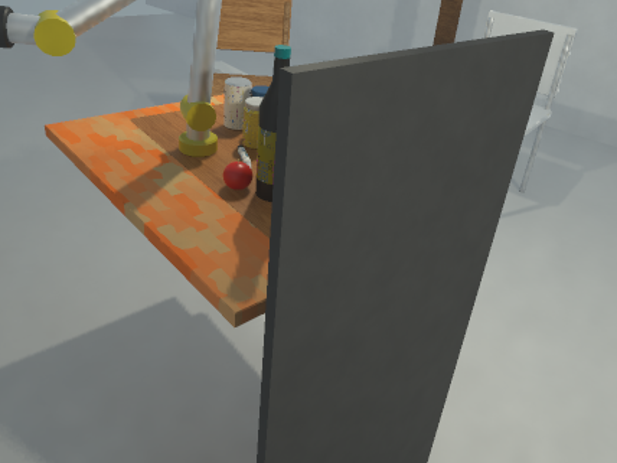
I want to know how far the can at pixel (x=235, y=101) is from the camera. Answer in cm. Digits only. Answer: 133.5
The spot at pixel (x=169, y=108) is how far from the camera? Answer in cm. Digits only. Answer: 146.7
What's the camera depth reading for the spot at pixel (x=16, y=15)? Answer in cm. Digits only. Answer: 94.0
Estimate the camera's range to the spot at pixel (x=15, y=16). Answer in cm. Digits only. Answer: 93.7
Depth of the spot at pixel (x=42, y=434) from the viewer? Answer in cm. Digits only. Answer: 145.5
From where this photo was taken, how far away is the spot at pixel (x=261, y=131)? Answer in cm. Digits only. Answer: 102.7
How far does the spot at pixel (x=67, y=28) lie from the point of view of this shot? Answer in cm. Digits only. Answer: 94.2
